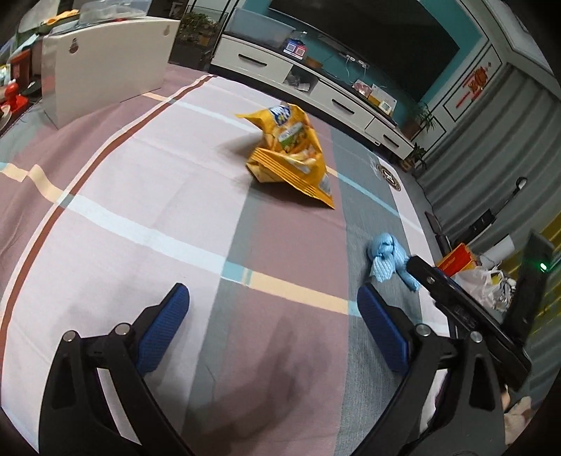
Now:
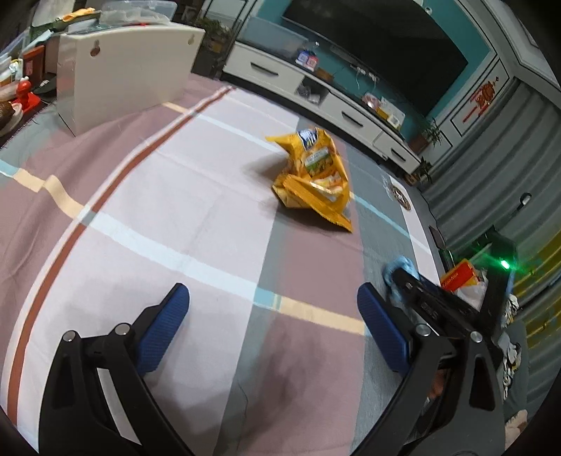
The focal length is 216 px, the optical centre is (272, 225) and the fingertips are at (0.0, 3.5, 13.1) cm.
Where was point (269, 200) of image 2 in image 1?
[243, 177]
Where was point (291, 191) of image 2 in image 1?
[262, 165]
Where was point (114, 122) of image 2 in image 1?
[94, 113]
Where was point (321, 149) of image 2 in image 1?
[295, 124]
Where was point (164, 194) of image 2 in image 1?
[137, 175]
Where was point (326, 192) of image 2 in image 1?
[298, 164]
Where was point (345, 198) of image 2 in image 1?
[320, 170]
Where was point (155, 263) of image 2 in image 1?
[123, 239]
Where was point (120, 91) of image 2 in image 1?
[99, 84]
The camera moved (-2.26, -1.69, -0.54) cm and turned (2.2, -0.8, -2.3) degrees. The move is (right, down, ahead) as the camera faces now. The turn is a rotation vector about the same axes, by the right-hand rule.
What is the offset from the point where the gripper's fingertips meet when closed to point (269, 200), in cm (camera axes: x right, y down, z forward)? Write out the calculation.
Same point in image 1: (243, 177)
Lens distortion: small
Without the rotation = (243, 177) rotated by (-2.2, 0.8, 2.3) degrees = (248, 185)
Disparity in x = 248 − 269 = -21 px
Pixels from centre = 248 − 272 = -24 px
Depth = (focal length × move right − pixels from centre × move ahead) ÷ disparity = (216 × (-2.26) − (-24) × (-0.54)) ÷ (-21) = (-488.16 − 12.96) ÷ (-21) = -501.12 ÷ (-21) = 23.9 cm
Right of the camera = (x − centre x) × depth ÷ focal length = (269 − 272) × 23.9 ÷ 216 = -0.3 cm
Down from the camera = (y − centre y) × depth ÷ focal length = (200 − 225) × 23.9 ÷ 216 = -2.8 cm
From the fingertips = (right, down, depth) − fingertips = (-0.3, -2.8, 23.9) − (0.0, 3.5, 13.1) = (-0.3, -6.3, 10.8) cm
Would closing now pinch that exact spot? no
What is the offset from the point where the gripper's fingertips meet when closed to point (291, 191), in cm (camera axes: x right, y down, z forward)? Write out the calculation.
Same point in image 1: (262, 165)
Lens distortion: small
Without the rotation = (262, 165) rotated by (-2.2, 0.8, 2.3) degrees = (267, 174)
Disparity in x = 267 − 291 = -24 px
Pixels from centre = 267 − 272 = -5 px
Depth = (focal length × move right − pixels from centre × move ahead) ÷ disparity = (216 × (-2.26) − (-5) × (-0.54)) ÷ (-24) = (-488.16 − 2.7) ÷ (-24) = -490.86 ÷ (-24) = 20.5 cm
Right of the camera = (x − centre x) × depth ÷ focal length = (291 − 272) × 20.5 ÷ 216 = 1.8 cm
Down from the camera = (y − centre y) × depth ÷ focal length = (191 − 225) × 20.5 ÷ 216 = -3.2 cm
From the fingertips = (right, down, depth) − fingertips = (1.8, -3.2, 20.5) − (0.0, 3.5, 13.1) = (1.8, -6.7, 7.4) cm
Would closing now pinch that exact spot? no
